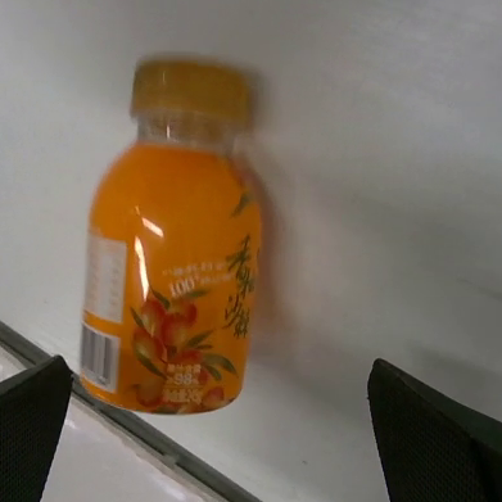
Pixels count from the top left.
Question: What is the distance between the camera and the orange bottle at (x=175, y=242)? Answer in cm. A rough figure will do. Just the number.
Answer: 15

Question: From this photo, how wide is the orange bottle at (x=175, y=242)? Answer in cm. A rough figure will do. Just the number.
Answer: 6

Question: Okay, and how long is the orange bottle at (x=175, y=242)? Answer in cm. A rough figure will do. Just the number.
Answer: 11

